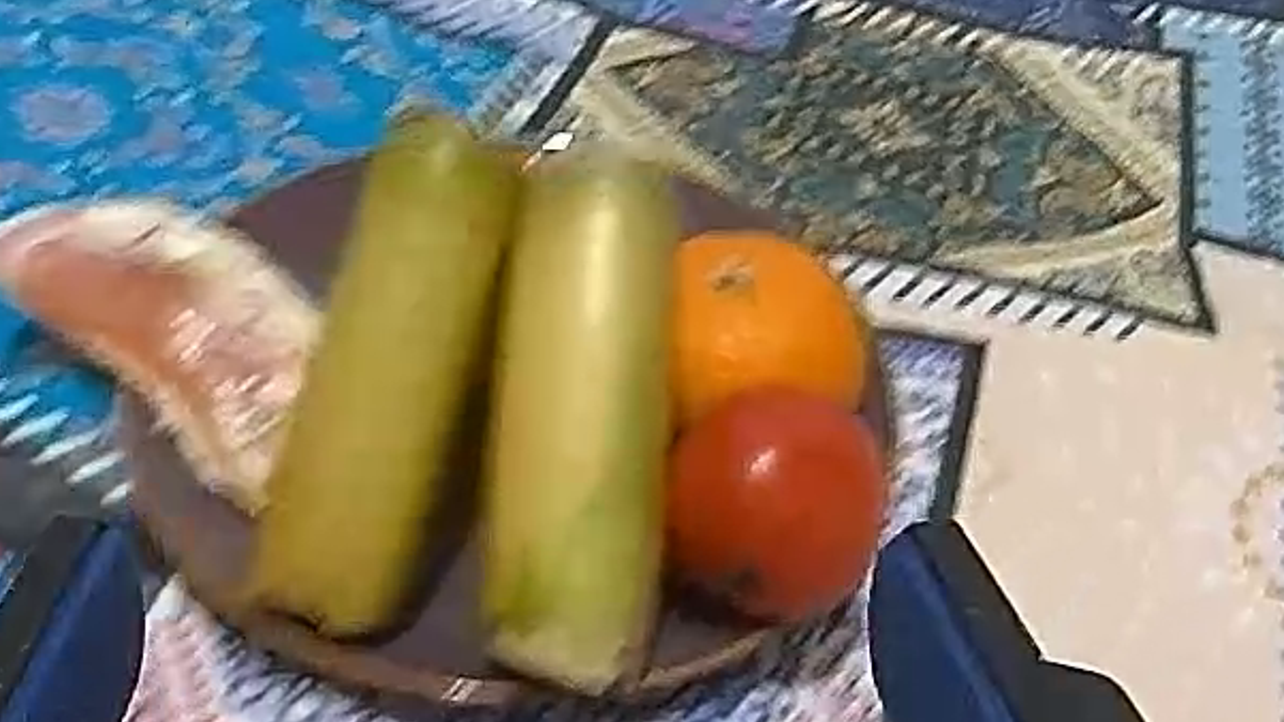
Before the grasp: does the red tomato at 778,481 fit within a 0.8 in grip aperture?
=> No.
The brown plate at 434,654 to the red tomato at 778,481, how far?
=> 7.9 cm.
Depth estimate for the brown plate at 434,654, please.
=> 26.5 cm.
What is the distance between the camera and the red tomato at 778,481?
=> 25.9 cm.
